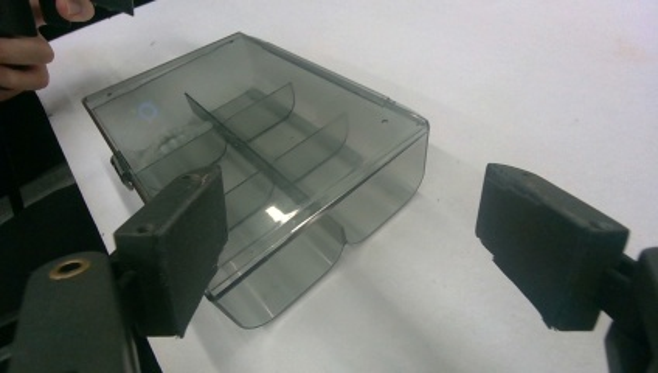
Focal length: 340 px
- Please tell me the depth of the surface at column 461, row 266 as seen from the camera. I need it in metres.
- It's about 0.160 m away.
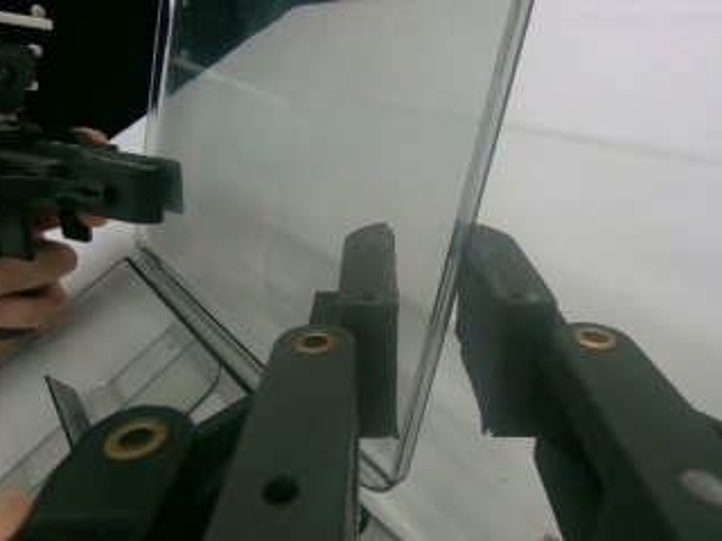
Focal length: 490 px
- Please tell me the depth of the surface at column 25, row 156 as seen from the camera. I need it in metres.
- It's about 0.216 m away.
